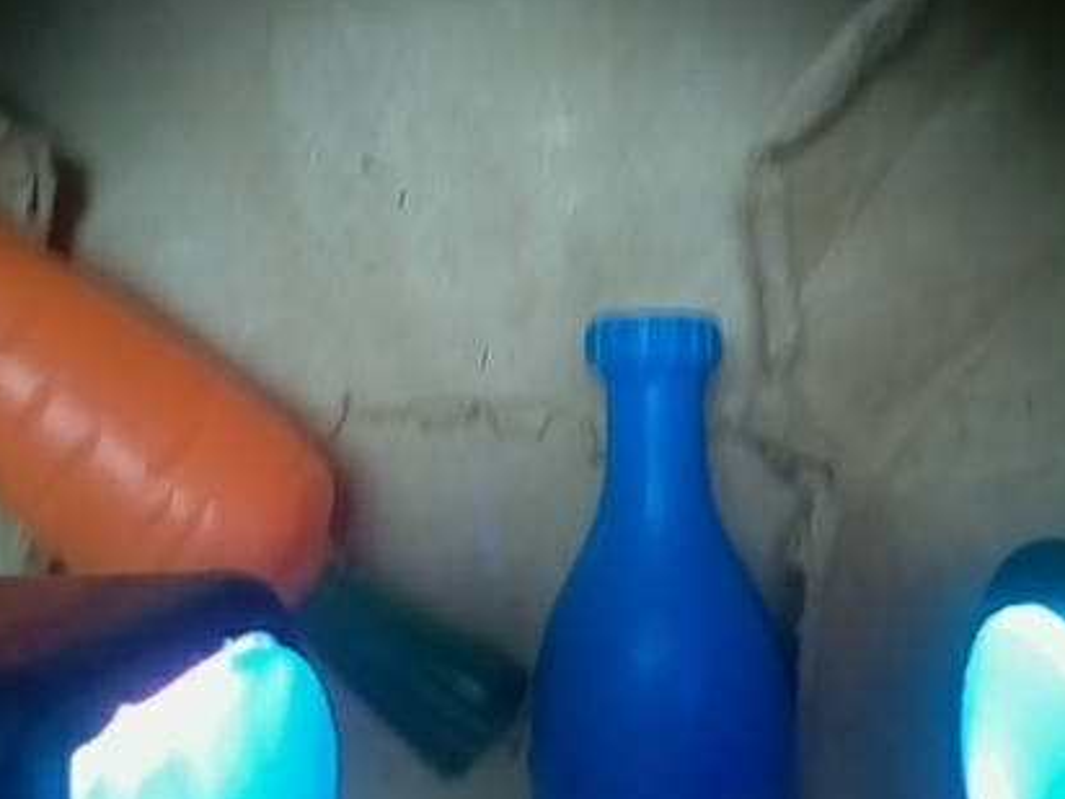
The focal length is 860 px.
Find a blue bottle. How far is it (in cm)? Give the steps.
Location: (665, 764)
Edge pixels: (549, 625), (771, 625)
Size in the image = 771 - 549 = 222 px
True size: about 2.7 cm
Depth = focal length * true size / size in the image = 860 * 2.7 / 222 = 10.5 cm
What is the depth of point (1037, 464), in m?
0.119
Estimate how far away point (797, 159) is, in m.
0.108
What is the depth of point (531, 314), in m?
0.119
